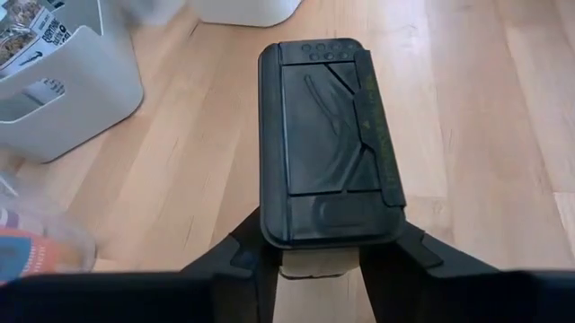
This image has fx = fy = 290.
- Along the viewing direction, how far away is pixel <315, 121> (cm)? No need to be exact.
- Its depth is about 7 centimeters.
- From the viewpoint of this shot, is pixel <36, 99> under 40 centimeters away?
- yep
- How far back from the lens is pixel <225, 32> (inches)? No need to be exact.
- About 12 inches from the camera.
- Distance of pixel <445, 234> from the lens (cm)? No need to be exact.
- 15 centimeters.
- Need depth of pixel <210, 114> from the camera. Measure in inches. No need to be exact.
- Roughly 10 inches.
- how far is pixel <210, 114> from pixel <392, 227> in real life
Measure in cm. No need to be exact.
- Close to 22 centimeters.
